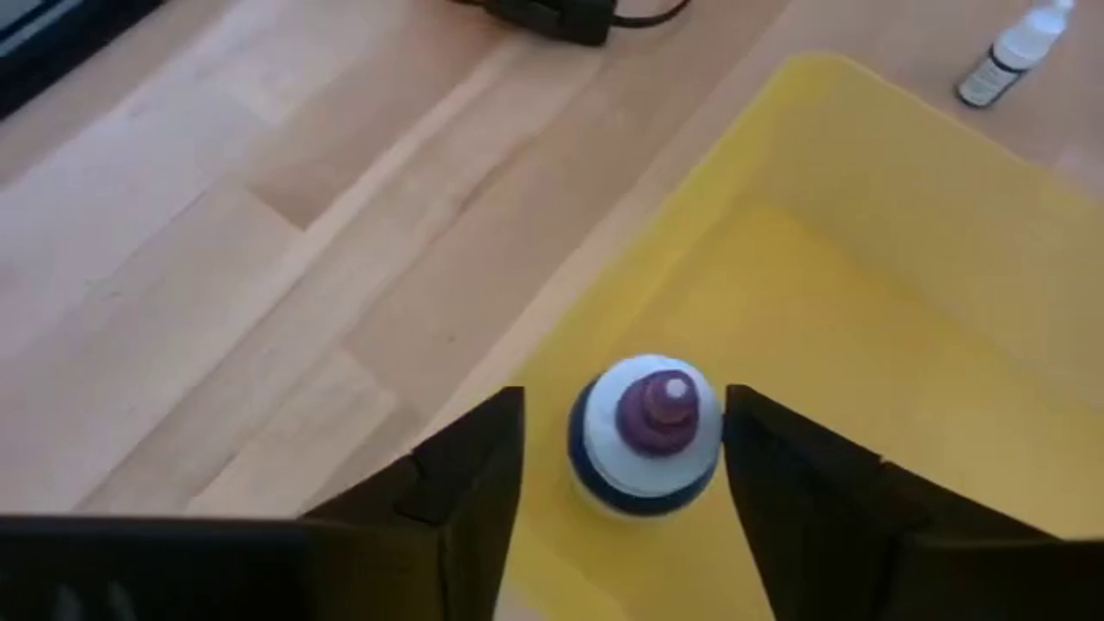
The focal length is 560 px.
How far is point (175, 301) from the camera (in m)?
0.215
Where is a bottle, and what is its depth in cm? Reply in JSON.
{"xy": [1018, 52], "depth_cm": 22.9}
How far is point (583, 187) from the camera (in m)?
0.238
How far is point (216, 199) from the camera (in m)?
0.231
